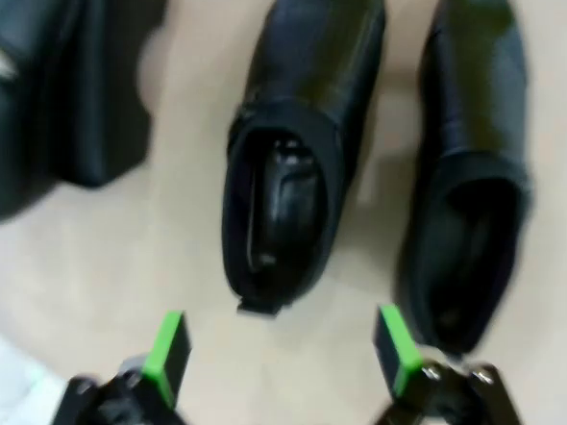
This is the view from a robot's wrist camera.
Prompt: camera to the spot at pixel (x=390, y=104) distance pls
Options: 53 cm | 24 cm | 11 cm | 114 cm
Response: 24 cm

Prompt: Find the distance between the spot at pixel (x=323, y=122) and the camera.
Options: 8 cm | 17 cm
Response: 17 cm

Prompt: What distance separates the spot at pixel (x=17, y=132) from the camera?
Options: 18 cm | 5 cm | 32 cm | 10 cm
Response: 18 cm

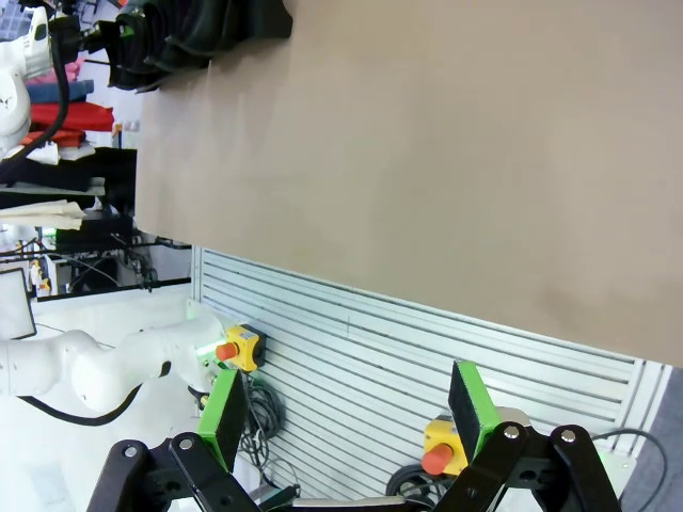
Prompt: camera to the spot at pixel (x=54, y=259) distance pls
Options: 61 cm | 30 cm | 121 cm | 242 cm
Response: 242 cm

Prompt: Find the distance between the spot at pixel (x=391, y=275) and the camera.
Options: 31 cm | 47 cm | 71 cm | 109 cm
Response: 47 cm

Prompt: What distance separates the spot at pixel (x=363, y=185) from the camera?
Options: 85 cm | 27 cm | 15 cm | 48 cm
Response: 48 cm

